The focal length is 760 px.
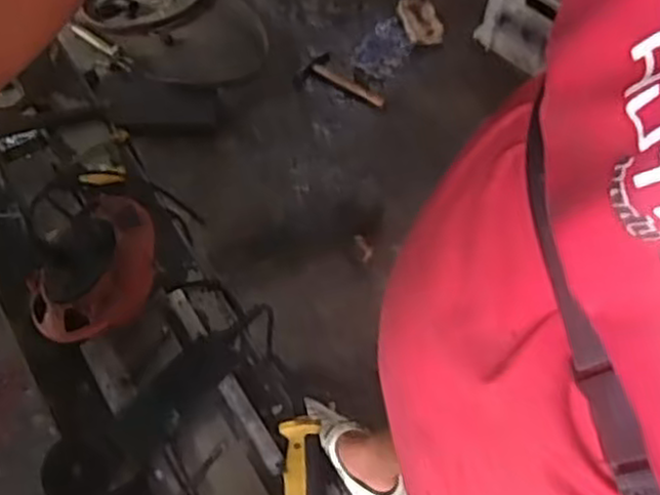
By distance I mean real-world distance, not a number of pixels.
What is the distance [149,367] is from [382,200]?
0.858 m

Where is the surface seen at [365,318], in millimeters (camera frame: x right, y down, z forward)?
(70, 146, 1557)

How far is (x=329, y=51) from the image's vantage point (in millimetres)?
1916

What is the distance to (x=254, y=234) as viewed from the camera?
158.7 cm

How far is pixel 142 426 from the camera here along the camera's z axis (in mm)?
860

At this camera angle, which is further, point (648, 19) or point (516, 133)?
point (516, 133)

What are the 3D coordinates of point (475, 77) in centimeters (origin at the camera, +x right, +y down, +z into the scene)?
(35.1, -41.6, 191.8)

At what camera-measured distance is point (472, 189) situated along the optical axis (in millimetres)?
360

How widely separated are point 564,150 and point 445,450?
0.490 feet

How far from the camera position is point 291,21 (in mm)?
2041

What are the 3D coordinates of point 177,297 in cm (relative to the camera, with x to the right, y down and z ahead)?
(-20.0, 6.6, 97.4)

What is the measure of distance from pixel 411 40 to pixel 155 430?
139.6cm

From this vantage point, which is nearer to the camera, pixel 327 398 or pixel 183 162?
pixel 327 398

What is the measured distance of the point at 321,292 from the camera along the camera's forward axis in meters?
1.563

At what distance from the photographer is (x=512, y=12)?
1863 mm

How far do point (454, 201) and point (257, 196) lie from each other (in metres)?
1.306

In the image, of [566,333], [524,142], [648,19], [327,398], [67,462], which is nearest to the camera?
[648,19]

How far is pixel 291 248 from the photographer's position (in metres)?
1.585

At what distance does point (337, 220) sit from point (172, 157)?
38.9cm

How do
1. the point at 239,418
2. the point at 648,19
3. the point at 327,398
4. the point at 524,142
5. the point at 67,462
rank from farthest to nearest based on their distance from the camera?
the point at 327,398 → the point at 239,418 → the point at 67,462 → the point at 524,142 → the point at 648,19

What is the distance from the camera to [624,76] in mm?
253

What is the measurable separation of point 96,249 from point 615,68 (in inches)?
31.64

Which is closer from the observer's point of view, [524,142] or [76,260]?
[524,142]
